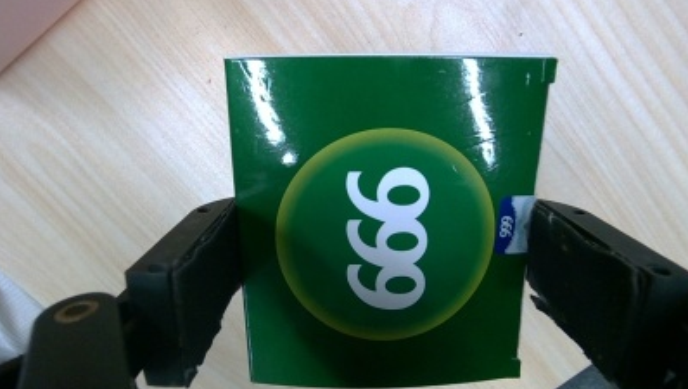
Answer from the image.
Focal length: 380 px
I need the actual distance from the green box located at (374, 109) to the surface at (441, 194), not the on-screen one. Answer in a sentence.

The straight-line distance between the green box located at (374, 109) and the surface at (441, 194) is 25 mm.

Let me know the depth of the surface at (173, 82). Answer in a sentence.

As far as I can tell, the surface at (173, 82) is 179 mm from the camera.

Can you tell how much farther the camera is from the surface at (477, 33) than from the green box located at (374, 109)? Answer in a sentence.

Behind the green box located at (374, 109), at a greater camera distance, sits the surface at (477, 33), by 92 mm.

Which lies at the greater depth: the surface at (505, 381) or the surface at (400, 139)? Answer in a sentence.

Of the surface at (505, 381) and the surface at (400, 139), the more distant from the viewpoint is the surface at (505, 381).

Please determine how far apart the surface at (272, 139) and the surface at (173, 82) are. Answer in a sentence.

The distance of the surface at (272, 139) from the surface at (173, 82) is about 121 mm.

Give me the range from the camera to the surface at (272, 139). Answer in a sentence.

The depth of the surface at (272, 139) is 86 mm.

